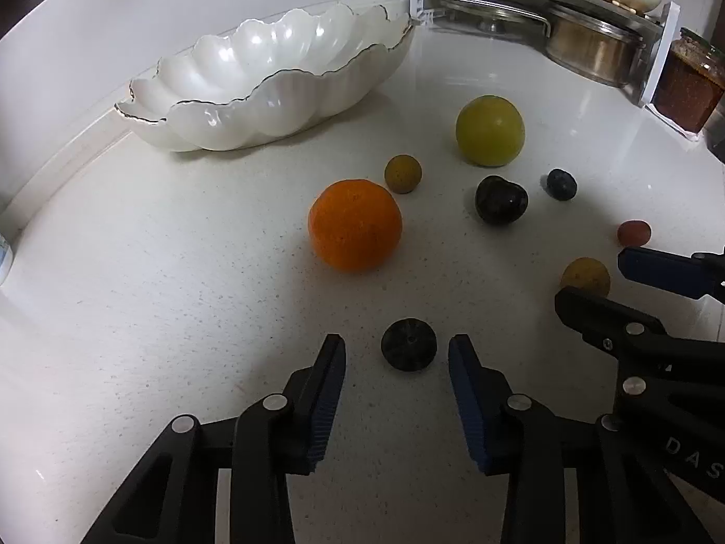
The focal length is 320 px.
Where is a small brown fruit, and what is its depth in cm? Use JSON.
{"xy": [402, 173], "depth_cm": 18.0}
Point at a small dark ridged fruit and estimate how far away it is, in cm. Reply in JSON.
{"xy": [409, 344], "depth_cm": 12.4}
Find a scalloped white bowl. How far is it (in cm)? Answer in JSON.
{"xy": [275, 79], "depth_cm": 14.9}
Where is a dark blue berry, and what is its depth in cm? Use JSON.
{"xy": [561, 184], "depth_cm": 18.4}
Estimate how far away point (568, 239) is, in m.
0.170
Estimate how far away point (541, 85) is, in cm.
30.5
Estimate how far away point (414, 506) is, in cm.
9.6
